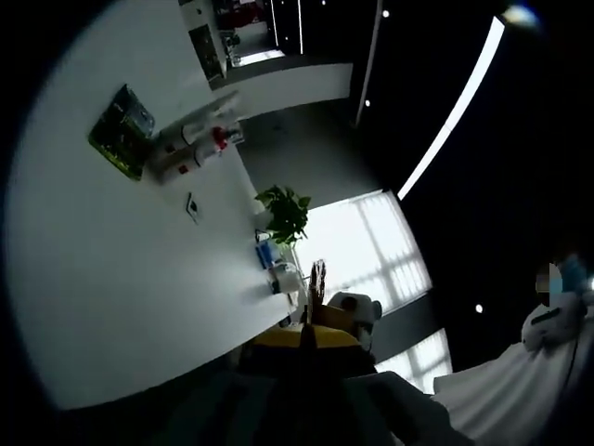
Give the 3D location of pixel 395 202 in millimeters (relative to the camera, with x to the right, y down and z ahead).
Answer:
(1368, -501, 2741)

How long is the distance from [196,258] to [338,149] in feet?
10.034

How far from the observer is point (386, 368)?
2.044 m

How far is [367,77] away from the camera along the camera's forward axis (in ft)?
6.491

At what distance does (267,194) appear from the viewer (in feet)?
3.895

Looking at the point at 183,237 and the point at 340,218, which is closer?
the point at 183,237

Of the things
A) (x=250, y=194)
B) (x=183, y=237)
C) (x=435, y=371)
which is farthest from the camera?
(x=435, y=371)

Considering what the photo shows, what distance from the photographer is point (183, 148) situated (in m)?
0.238

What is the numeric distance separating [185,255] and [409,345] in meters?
2.885

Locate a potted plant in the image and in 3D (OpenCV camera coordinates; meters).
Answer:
(283, 212), at (-0.134, -0.136, 1.164)

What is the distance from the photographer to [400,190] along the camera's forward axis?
2.362 meters

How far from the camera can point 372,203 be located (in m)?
2.736

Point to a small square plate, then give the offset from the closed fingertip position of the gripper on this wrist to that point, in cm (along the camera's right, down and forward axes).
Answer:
(193, 206), offset (-24.1, -11.2, 24.8)

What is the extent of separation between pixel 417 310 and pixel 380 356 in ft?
2.651

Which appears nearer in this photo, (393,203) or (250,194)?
(250,194)

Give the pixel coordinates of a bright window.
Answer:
(362, 246)

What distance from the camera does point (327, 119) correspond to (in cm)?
311.2

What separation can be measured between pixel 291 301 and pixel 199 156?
1.528 m

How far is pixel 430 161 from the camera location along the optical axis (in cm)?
164.0

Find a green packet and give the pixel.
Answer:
(121, 130)

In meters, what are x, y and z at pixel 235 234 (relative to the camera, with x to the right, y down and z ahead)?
(-0.247, -0.002, 0.658)
